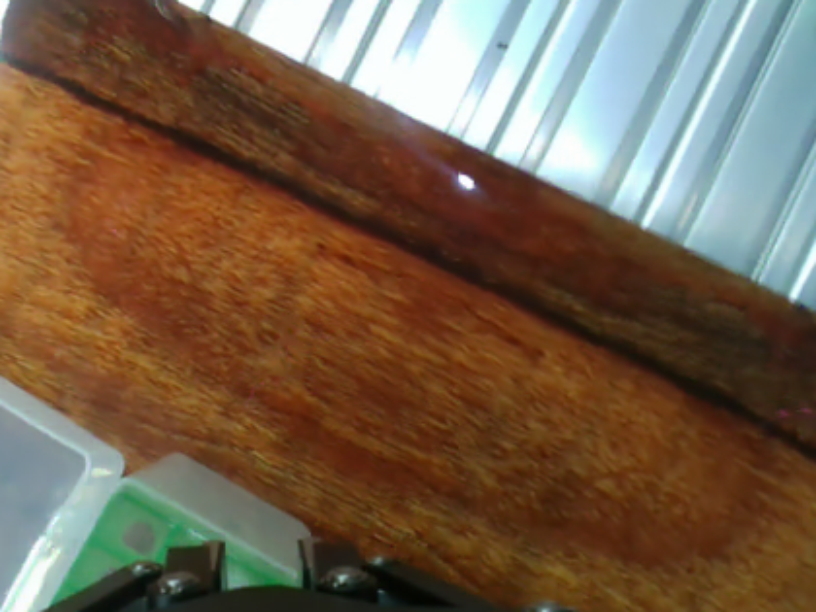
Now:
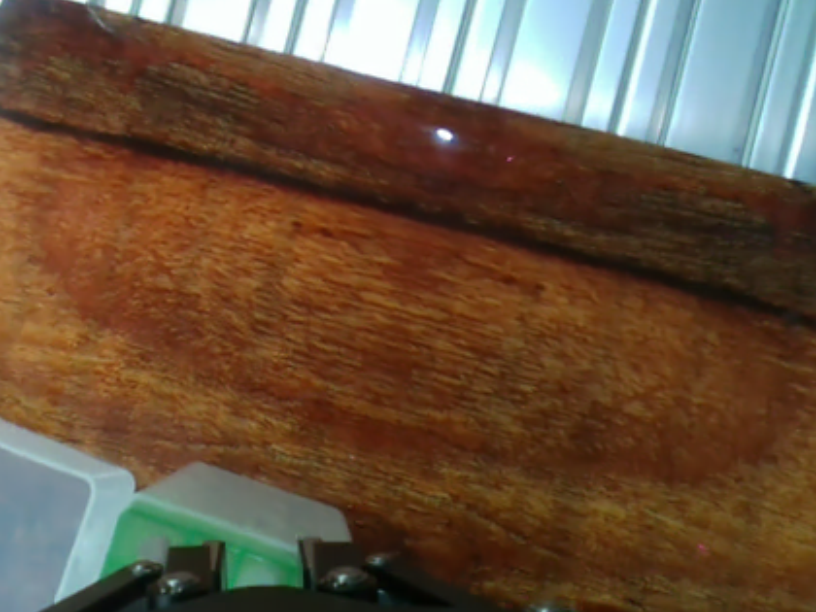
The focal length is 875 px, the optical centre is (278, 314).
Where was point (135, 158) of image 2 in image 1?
[176, 150]
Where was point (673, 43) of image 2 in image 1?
[710, 148]
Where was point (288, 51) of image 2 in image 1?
[346, 81]
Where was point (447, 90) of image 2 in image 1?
[490, 150]
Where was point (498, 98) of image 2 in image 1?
[536, 168]
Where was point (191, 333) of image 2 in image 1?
[198, 328]
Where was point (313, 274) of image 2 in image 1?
[327, 297]
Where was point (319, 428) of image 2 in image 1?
[303, 444]
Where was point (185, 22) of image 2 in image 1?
[252, 31]
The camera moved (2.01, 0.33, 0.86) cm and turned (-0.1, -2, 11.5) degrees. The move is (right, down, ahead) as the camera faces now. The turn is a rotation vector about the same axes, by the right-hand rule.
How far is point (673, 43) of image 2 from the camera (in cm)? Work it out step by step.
In image 1: (710, 148)
Lens distortion: small
With the camera's turn undone = (710, 148) rotated by (0.1, 2, -11.5) degrees = (706, 56)
Parallax in x = 706 - 673 = 33 px
Pixels from centre = 706 - 278 = 428 px
Depth = (focal length * move right - pixels from centre * move ahead) / parallax = (875 * 2.01 - 428 * 0.86) / 33 = (1758.75 - 368.08) / 33 = 1390.67 / 33 = 42.1 cm
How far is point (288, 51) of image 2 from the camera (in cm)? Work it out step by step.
In image 1: (346, 81)
Lens distortion: small
With the camera's turn undone = (346, 81) rotated by (0.1, 2, -11.5) degrees = (328, 67)
Parallax in x = 328 - 288 = 40 px
Pixels from centre = 328 - 278 = 50 px
Depth = (focal length * move right - pixels from centre * move ahead) / parallax = (875 * 2.01 - 50 * 0.86) / 40 = (1758.75 - 43) / 40 = 1715.75 / 40 = 42.9 cm
